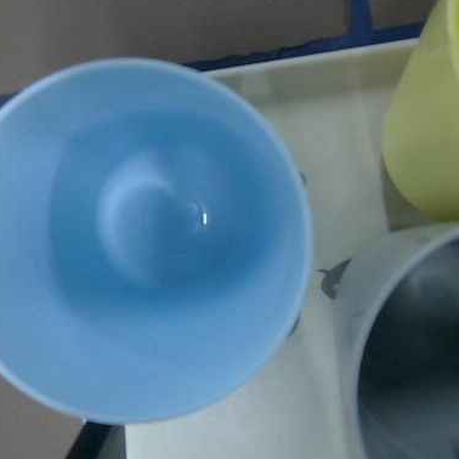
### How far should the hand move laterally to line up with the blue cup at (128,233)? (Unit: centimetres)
5.4 cm to the left.

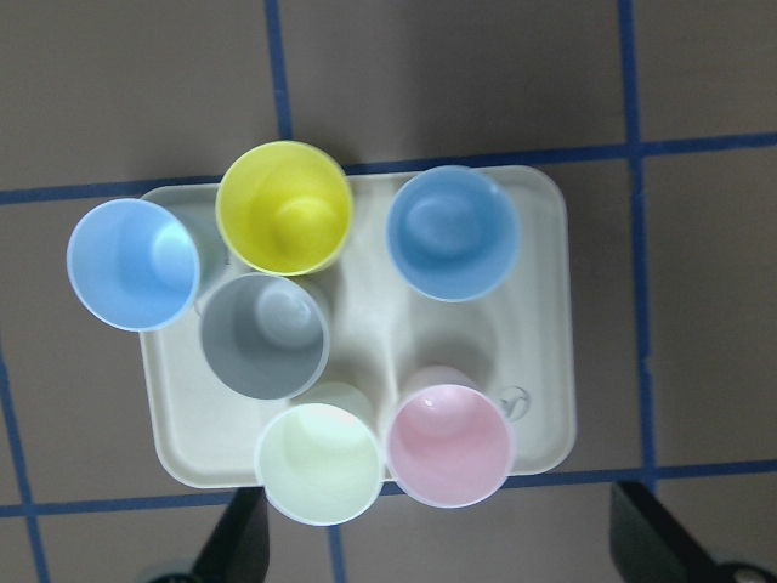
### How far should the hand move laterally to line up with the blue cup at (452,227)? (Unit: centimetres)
2.6 cm to the right.

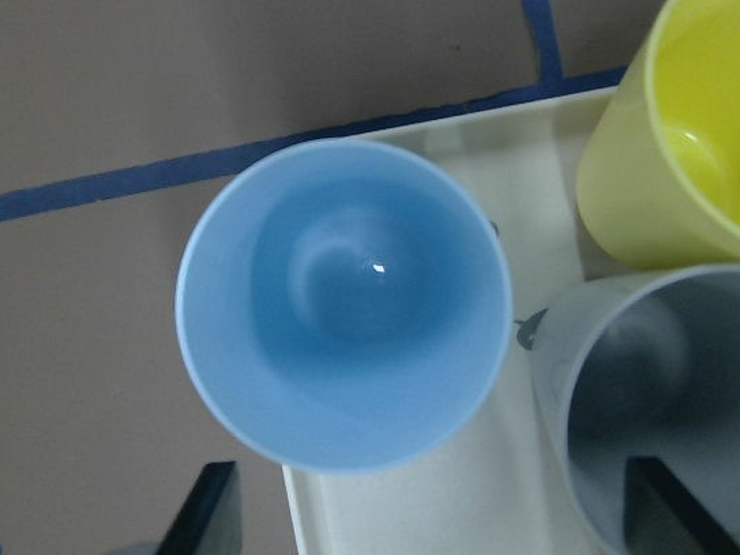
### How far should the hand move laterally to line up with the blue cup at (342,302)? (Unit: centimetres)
2.5 cm to the left.

